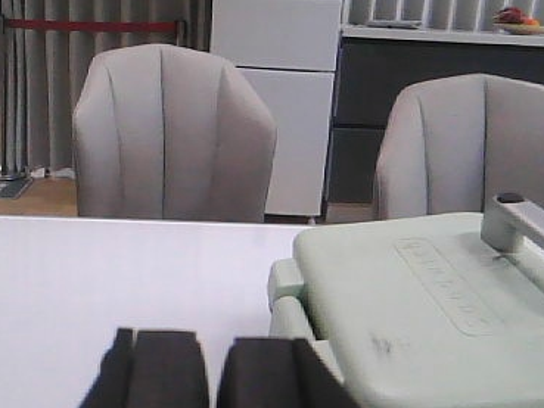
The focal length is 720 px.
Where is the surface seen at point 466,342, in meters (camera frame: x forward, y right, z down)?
(0.402, 0.105, 0.075)

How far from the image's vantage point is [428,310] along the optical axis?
438 mm

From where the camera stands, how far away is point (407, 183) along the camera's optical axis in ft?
4.490

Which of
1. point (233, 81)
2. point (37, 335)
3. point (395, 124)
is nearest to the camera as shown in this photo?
point (37, 335)

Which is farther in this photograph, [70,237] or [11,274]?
[70,237]

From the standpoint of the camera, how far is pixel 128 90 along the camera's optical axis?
5.601 ft

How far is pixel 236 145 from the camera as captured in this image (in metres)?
1.744

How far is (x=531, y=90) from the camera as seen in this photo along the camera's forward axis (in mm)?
1462

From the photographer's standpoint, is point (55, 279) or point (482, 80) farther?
point (482, 80)

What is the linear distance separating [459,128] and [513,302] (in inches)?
41.33

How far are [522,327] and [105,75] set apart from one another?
1412 millimetres

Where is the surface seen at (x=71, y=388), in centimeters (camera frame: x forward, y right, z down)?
(51.0, -14.4, 13.2)

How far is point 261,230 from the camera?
902 mm

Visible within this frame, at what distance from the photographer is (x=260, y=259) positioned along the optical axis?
0.798m

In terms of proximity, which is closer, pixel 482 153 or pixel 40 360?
pixel 40 360

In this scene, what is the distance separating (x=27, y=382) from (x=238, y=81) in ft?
4.368

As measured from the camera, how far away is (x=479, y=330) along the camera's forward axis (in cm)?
41.3

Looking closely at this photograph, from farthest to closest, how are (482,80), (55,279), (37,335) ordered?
(482,80) → (55,279) → (37,335)

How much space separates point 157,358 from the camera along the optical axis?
10.3 centimetres

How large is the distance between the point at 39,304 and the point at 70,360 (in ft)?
0.364

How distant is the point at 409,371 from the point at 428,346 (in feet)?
0.091

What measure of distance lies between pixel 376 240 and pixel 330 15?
284.5 cm

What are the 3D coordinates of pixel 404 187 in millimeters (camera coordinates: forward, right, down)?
(1361, 245, -30)
